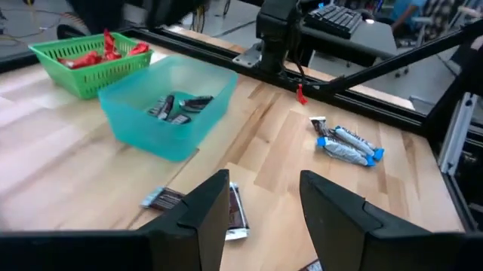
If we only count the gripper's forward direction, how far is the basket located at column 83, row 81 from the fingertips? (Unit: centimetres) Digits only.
26.7

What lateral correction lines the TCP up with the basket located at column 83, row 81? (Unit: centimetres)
left: 24.8

